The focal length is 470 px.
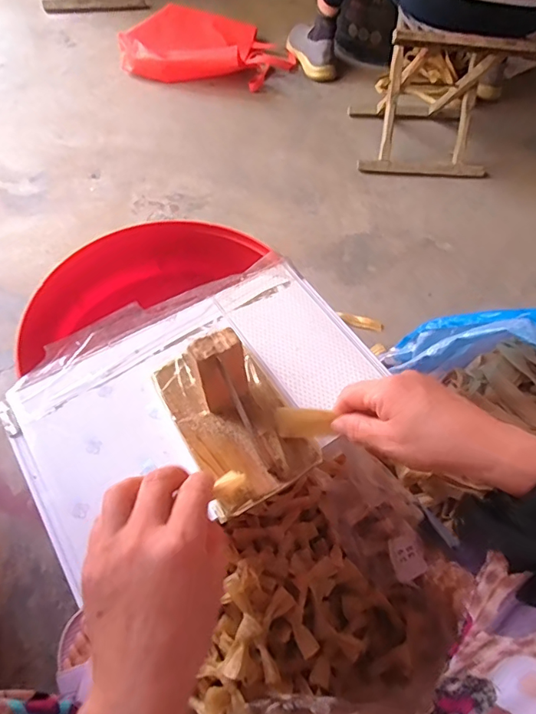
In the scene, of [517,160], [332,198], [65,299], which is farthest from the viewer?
[517,160]

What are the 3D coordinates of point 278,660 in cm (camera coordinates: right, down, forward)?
(1.1, 32.2, 50.3)

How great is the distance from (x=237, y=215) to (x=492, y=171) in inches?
25.55

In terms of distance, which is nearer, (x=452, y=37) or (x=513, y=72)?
(x=452, y=37)

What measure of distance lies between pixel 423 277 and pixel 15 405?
0.804 metres

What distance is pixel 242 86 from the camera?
1.319 m

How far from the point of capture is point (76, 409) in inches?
16.04

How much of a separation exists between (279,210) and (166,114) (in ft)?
1.487

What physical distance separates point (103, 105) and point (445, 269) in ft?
3.150

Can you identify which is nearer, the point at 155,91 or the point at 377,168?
the point at 377,168

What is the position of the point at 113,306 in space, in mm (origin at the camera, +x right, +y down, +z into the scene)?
(-195, -64, 595)

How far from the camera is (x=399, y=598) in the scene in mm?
571

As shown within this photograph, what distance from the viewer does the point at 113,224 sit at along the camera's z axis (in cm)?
100.9

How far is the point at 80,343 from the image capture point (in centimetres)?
44.6

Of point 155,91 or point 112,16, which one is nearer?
point 155,91

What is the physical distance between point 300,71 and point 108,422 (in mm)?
1308

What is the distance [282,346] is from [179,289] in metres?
0.228

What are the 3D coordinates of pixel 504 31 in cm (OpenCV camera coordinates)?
(46.2, -63.6, 91.9)

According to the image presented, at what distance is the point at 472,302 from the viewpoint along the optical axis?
0.962 meters

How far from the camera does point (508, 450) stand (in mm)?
299

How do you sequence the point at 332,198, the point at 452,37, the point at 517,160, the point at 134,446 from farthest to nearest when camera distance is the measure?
1. the point at 517,160
2. the point at 332,198
3. the point at 452,37
4. the point at 134,446

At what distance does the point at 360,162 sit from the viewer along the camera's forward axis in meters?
1.150

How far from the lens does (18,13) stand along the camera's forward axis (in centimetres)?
143.0
